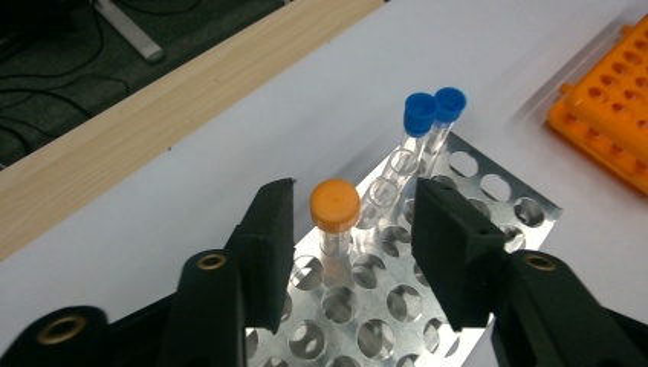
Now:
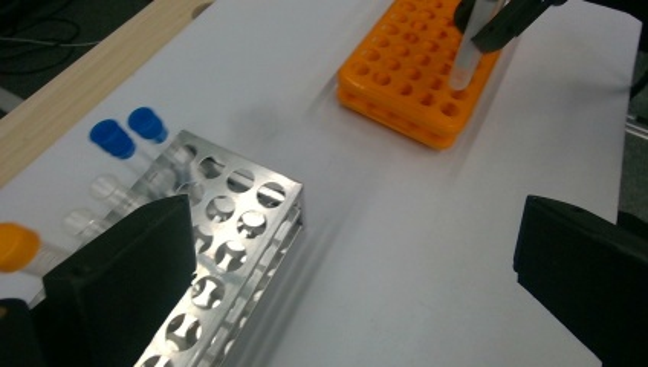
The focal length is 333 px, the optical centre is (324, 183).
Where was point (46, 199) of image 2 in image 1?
[242, 146]
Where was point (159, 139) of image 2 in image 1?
[446, 126]
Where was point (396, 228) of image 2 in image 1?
[601, 278]
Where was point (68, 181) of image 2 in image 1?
[263, 133]
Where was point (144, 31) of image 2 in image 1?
[333, 0]
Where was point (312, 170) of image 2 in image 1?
hidden
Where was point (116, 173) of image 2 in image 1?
[310, 138]
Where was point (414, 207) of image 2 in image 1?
[623, 260]
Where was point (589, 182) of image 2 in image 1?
out of view
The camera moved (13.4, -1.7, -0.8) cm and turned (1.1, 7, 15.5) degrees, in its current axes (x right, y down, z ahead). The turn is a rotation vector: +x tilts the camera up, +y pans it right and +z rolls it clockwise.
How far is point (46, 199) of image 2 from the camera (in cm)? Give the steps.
Same point in image 1: (242, 146)
Lens distortion: small
With the camera's turn undone = (242, 146) rotated by (-1.1, -7, -15.5) degrees = (191, 181)
Disparity in x = 191 - 46 = 145 px
Pixels from centre = 191 - 324 = -133 px
Depth = (focal length * move right - pixels from centre * move ahead) / disparity = (333 * 13.4 - (-133) * (-0.8)) / 145 = (4462.2 - 106.4) / 145 = 4355.8 / 145 = 30.0 cm
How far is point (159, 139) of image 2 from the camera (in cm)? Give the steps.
Same point in image 1: (446, 126)
Lens distortion: small
With the camera's turn undone = (446, 126) rotated by (-1.1, -7, -15.5) degrees = (384, 110)
Disparity in x = 384 - 159 = 225 px
Pixels from centre = 384 - 324 = 60 px
Depth = (focal length * move right - pixels from centre * move ahead) / disparity = (333 * 13.4 - 60 * (-0.8)) / 225 = (4462.2 - (-48)) / 225 = 4510.2 / 225 = 20.0 cm
